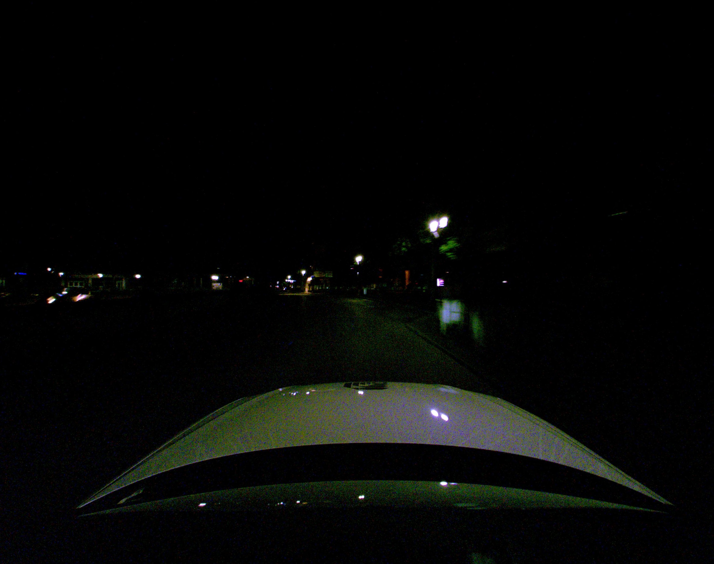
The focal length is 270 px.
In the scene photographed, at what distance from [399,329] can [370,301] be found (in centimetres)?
1391

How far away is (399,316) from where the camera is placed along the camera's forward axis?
12.0 m

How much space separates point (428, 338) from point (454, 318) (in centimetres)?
274

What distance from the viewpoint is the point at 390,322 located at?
10.4m

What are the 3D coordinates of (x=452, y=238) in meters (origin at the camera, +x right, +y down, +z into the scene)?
(6.27, -2.83, 18.46)

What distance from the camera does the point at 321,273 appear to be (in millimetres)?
52683

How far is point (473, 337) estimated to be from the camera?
22.0 ft

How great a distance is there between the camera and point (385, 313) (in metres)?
13.5

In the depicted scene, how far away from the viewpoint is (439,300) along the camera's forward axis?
30.4ft

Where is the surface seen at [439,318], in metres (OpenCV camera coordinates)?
(2.66, 1.27, 9.14)

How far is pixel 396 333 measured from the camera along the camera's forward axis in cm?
803

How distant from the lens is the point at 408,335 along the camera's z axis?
7.73 metres

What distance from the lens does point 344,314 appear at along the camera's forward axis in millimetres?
13105

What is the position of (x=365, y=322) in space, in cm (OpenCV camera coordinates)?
(15, 163, 1047)

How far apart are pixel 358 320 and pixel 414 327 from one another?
3.06m
